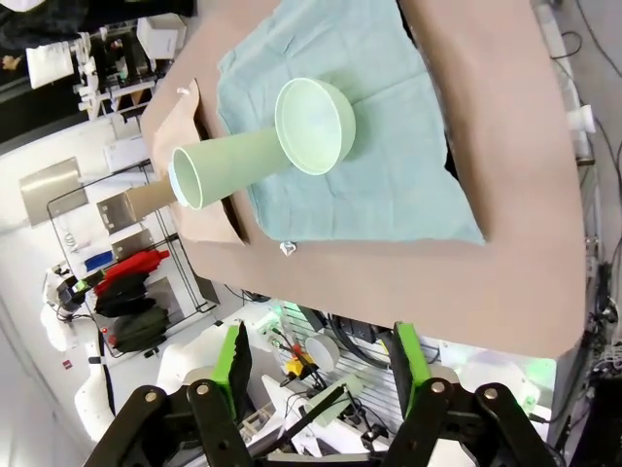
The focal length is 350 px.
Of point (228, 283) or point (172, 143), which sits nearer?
point (172, 143)

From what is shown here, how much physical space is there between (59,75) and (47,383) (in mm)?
3447

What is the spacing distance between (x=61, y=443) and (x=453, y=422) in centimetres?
466.4

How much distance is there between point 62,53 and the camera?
2.189m

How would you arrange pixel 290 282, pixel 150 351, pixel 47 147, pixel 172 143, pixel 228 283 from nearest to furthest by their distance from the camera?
pixel 290 282 < pixel 172 143 < pixel 228 283 < pixel 47 147 < pixel 150 351

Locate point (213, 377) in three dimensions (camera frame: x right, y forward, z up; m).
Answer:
(-0.033, 0.109, -0.046)

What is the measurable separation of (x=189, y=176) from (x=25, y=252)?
403.6 centimetres

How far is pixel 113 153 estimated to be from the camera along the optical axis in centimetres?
363.9

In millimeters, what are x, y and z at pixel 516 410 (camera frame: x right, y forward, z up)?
(60, 83, -50)

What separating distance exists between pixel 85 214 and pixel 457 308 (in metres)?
4.220

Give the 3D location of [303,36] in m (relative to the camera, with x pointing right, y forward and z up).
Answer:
(-0.010, 0.392, 0.254)

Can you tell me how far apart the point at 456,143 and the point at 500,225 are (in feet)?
0.304

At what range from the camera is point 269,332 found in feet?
3.698

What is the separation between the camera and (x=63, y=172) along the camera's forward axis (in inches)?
130.42

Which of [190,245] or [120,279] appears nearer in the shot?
[190,245]

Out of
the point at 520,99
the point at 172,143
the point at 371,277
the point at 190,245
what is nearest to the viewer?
the point at 520,99

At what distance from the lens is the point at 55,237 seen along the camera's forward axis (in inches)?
130.34

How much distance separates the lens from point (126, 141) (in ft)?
12.254

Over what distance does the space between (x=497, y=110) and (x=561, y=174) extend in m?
0.082

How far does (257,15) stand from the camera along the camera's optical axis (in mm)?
450

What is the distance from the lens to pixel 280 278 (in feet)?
2.378

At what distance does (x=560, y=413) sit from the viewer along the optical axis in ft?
1.598

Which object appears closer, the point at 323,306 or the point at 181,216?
the point at 323,306
